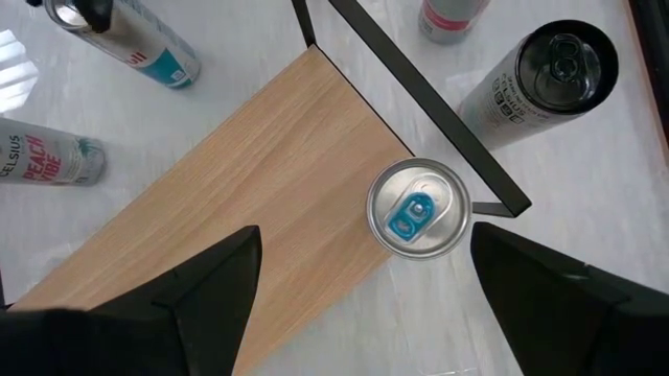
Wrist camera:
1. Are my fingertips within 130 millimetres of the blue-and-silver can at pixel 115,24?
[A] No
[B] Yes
A
